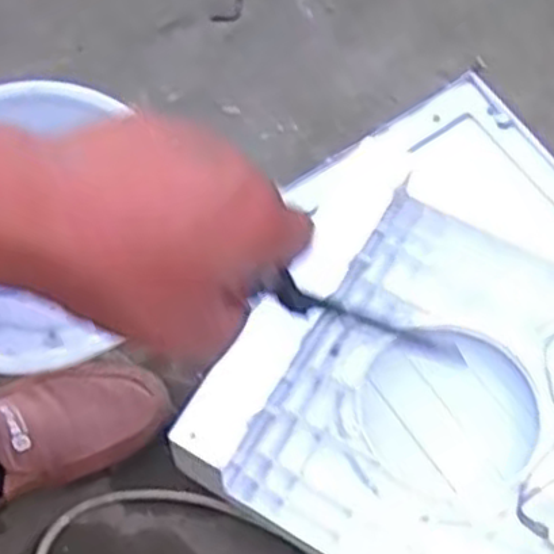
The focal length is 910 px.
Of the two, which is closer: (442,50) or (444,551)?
(444,551)

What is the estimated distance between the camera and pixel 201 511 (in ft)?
2.341

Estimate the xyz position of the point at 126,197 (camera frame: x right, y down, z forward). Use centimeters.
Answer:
(-5.1, -2.7, 30.4)

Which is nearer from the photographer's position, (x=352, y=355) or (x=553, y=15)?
(x=352, y=355)

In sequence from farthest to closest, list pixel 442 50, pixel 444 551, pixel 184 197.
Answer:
pixel 442 50
pixel 444 551
pixel 184 197

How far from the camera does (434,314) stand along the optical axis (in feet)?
2.417

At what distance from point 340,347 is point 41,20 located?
0.441 meters

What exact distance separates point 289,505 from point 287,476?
0.021 metres

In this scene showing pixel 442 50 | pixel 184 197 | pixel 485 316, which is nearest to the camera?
pixel 184 197

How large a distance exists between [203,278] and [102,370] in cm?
41.7

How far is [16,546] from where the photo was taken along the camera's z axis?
69.5 cm

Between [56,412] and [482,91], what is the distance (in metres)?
0.464

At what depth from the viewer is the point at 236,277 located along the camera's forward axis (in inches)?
13.58

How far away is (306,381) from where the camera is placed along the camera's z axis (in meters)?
0.713

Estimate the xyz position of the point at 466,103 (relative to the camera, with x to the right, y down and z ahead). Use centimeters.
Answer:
(16.8, -15.4, 81.7)

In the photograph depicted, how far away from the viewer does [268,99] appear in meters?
0.851

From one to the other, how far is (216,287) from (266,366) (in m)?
0.298

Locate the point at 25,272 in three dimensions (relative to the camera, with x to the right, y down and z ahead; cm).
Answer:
(-8.3, -0.1, 29.3)

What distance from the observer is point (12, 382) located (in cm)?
70.8

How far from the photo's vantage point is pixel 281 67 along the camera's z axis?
86.1cm

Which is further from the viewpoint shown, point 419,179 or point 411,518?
point 419,179

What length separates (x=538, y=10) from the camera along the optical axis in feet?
2.864
